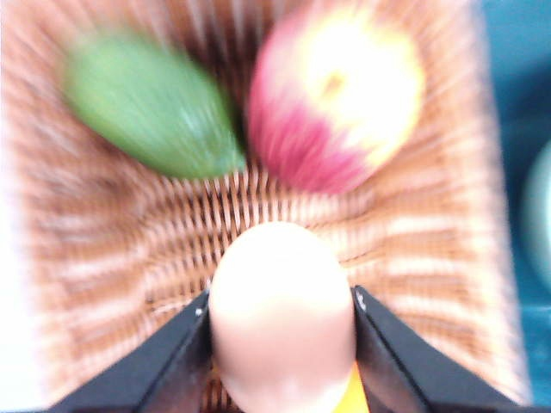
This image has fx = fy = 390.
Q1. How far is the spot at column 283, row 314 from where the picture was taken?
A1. 9.4 cm

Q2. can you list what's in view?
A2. there's a brown woven basket, a green fruit or vegetable, a round red and yellow fruit, a pale egg-shaped object, a bit of something yellow-orange, and something blue with a pale round thing at the side.

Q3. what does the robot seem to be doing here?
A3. picking up or placing an egg-shaped object

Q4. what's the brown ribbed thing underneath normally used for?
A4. it's used for holding or carrying things like food.

